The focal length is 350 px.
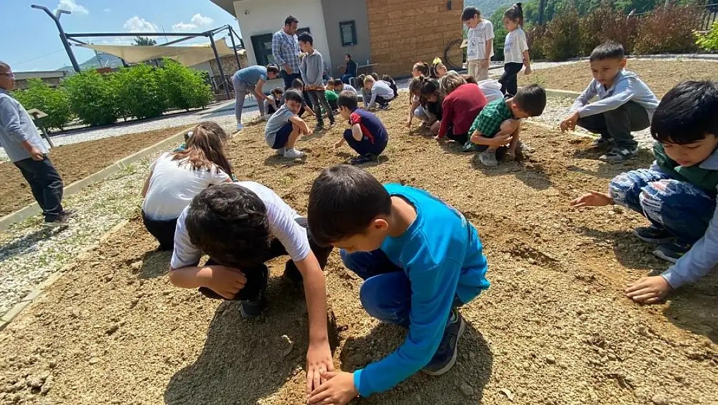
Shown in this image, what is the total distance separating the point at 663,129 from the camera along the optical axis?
1557 mm

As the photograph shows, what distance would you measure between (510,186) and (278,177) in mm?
2495

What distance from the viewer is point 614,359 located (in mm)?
1414

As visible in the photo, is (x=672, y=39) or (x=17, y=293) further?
(x=672, y=39)

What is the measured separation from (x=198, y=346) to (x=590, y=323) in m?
1.92

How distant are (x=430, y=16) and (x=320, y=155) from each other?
11.2m

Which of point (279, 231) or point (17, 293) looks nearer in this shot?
point (279, 231)

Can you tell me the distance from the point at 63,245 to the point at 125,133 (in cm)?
749

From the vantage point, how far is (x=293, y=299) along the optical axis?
2.00 m

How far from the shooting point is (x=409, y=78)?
13.8m

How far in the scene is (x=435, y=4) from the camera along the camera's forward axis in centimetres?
1319

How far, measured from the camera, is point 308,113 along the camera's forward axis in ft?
25.9

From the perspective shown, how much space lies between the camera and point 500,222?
2.51 m

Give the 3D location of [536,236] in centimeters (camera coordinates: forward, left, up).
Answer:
(228, -117, -22)

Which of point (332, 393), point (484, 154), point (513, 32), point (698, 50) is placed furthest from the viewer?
point (698, 50)

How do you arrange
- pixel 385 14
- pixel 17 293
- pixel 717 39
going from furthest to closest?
pixel 385 14
pixel 717 39
pixel 17 293

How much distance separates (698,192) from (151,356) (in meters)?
2.88

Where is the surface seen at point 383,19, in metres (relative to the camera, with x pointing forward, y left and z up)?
(13.42, -0.94, 7.09)

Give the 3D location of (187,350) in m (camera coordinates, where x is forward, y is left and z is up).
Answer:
(1.80, 0.89, -0.77)

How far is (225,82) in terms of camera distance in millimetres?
16359

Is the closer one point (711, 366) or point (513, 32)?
point (711, 366)

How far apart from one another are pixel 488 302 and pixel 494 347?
27cm

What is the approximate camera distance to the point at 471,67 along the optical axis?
649cm
